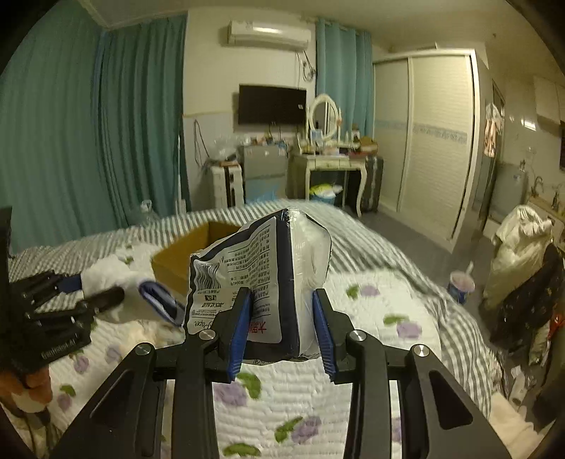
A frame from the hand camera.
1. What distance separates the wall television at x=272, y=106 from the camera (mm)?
Approximately 1876 mm
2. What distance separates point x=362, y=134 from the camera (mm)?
Approximately 2320 mm
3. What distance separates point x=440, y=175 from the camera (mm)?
Approximately 1612 mm
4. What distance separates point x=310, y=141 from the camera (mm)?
Approximately 2098 mm
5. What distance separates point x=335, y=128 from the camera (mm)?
Approximately 2180 mm
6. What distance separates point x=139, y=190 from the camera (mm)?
Approximately 1859 mm
